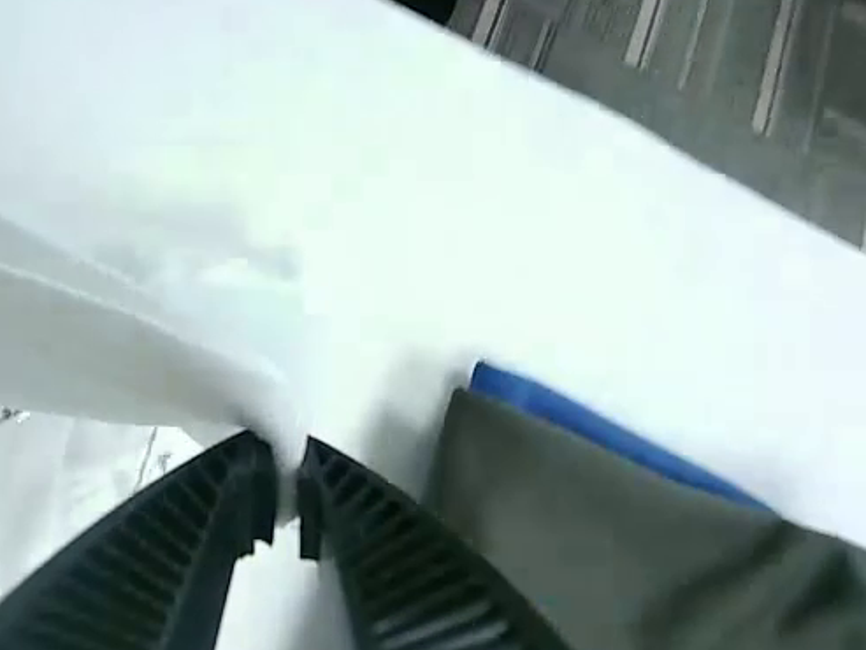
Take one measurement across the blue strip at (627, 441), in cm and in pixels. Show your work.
Real span ≈ 9.8 cm
Edge pixels: (473, 374), (758, 499)
Span in pixels = √((758 − 473)² + (499 − 374)²) = 311 px
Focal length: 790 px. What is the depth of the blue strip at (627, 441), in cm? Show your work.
Depth = focal length × real span / span in pixels = 790 × 9.8 / 311 = 24.9 cm
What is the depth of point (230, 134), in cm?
26.3
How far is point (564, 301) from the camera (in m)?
0.28
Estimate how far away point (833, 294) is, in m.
0.30
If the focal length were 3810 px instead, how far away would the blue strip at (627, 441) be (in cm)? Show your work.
Depth = focal length × real span / span in pixels = 3810 × 9.8 / 311 = 120.1 cm
